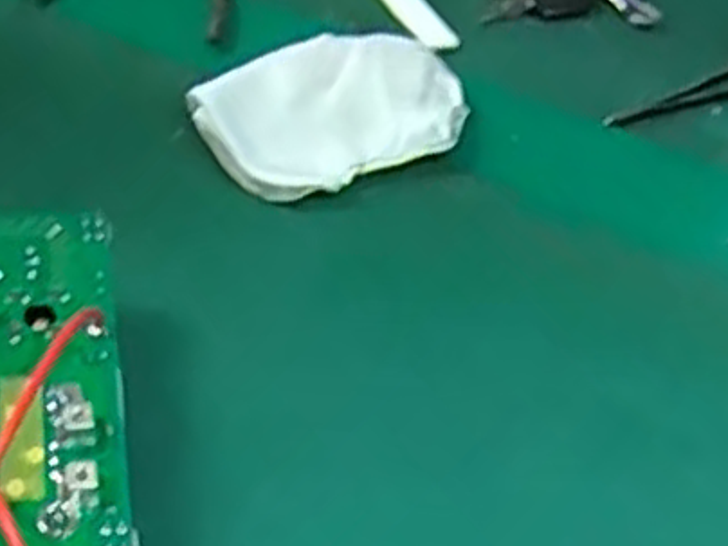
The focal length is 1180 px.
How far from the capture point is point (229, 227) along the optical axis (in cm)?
54.3

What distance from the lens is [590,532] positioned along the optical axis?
0.48 metres

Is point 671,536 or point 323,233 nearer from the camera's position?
point 671,536

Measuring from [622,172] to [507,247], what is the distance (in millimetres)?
96

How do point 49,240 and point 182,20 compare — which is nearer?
point 49,240

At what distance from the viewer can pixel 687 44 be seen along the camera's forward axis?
0.70 m

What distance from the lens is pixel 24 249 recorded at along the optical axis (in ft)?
1.46

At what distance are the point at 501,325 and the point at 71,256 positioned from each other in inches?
7.62

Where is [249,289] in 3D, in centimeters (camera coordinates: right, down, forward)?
(-5.2, 0.7, 52.9)

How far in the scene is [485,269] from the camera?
0.55m

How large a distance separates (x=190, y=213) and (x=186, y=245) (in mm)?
20

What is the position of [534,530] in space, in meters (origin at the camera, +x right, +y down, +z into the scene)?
(0.068, 0.104, 0.475)

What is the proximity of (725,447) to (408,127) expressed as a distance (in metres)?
0.21

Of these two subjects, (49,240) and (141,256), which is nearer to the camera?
(49,240)

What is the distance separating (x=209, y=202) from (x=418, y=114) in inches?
4.60

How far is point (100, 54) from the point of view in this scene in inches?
27.51

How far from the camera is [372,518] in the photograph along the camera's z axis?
462 millimetres

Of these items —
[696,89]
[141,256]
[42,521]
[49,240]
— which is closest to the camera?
[42,521]

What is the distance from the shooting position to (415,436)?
49.4 centimetres

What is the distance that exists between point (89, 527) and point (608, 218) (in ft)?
1.04

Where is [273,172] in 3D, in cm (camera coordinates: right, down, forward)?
(-4.3, -4.8, 55.5)

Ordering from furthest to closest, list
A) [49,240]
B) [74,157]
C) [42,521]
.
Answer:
[74,157], [49,240], [42,521]

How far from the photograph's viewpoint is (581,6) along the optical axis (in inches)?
27.81
